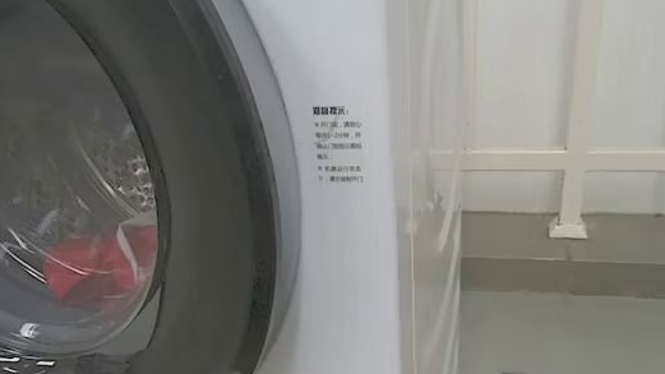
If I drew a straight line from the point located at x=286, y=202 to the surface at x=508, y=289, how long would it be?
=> approximately 968 mm
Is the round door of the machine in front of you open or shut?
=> The door looks shut.
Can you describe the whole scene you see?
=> A white front-loading washer fills the left and middle of the view, with a dark grey rim around its round door and a red item inside. Small dark Chinese text is printed on the white front panel beside the door. To the right are a cream-coloured railing, a pale wall and a grey floor.
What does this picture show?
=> It shows a close view of the front of a white front-loading washing machine, with something red visible through its round door and a pale railing in the background.
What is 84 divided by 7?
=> 84 divided by 7 is 12.
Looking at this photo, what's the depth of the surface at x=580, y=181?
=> approximately 1316 mm
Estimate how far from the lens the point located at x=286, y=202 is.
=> approximately 400 mm
